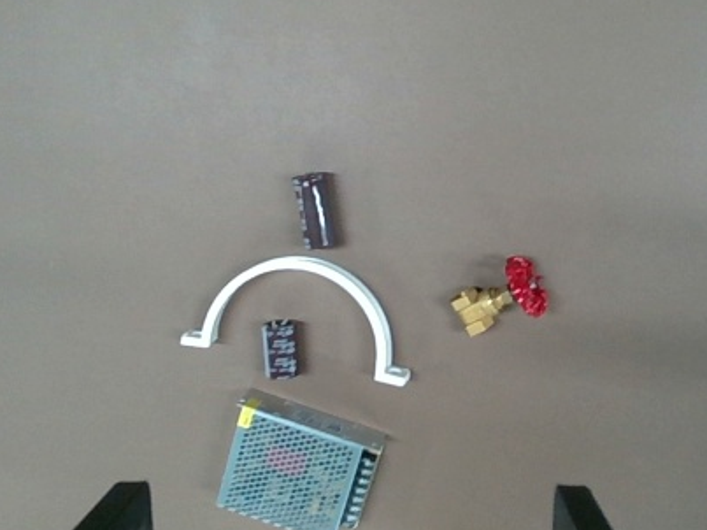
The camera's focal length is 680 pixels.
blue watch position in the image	blue watch not visible
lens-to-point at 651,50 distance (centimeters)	52
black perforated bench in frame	no
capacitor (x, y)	316,209
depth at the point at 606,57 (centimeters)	52
